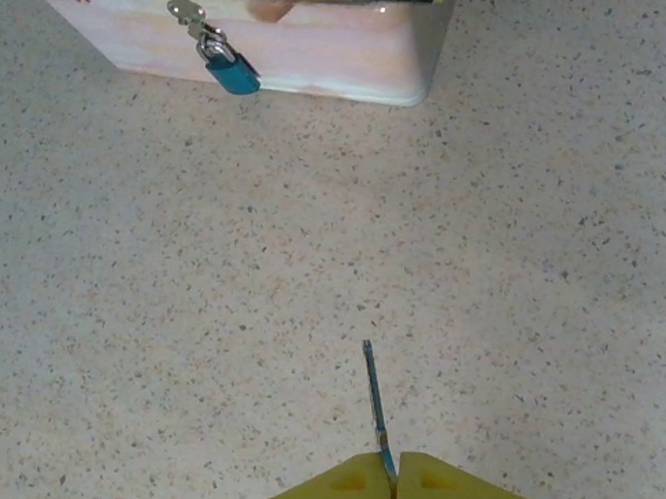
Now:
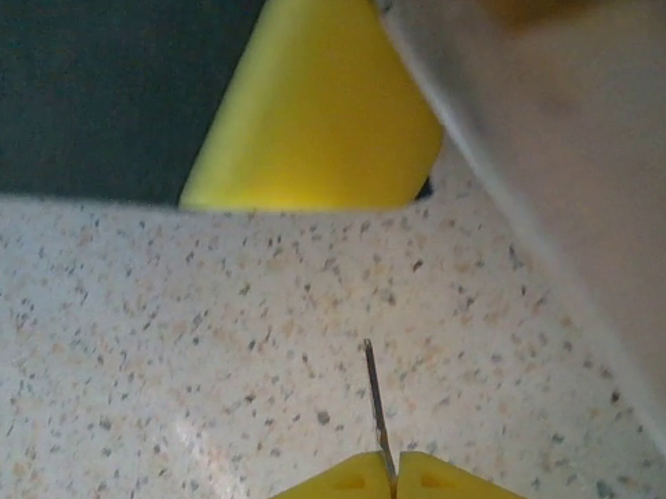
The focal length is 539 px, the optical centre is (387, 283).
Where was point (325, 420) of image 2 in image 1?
[244, 327]
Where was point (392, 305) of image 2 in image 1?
[258, 269]
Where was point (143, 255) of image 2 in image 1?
[129, 291]
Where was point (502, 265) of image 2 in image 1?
[299, 236]
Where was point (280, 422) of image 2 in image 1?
[224, 337]
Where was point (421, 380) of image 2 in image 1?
[279, 295]
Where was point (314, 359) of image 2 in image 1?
[231, 305]
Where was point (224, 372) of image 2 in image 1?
[190, 327]
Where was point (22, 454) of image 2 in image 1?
[98, 408]
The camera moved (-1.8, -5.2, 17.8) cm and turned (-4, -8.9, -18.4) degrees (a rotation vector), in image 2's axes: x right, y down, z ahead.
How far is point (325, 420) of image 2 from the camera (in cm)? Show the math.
In image 1: (244, 327)
Lens distortion: small
With the camera's turn undone = (244, 327) rotated by (4, 8.9, 18.4) degrees = (329, 256)
Disparity in y = 256 − 420 = -164 px
Pixels from centre = 256 − 283 = -27 px
Depth = (focal length × move down − pixels from centre × move ahead) ÷ disparity = (539 × (-5.2) − (-27) × 17.8) ÷ (-164) = (-2802.8 − (-480.6)) ÷ (-164) = -2322.2 ÷ (-164) = 14.2 cm
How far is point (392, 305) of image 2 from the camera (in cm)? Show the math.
In image 1: (258, 269)
Lens distortion: small
With the camera's turn undone = (258, 269) rotated by (4, 8.9, 18.4) degrees = (359, 206)
Disparity in y = 206 − 305 = -99 px
Pixels from centre = 206 − 283 = -77 px
Depth = (focal length × move down − pixels from centre × move ahead) ÷ disparity = (539 × (-5.2) − (-77) × 17.8) ÷ (-99) = (-2802.8 − (-1370.6)) ÷ (-99) = -1432.2 ÷ (-99) = 14.5 cm
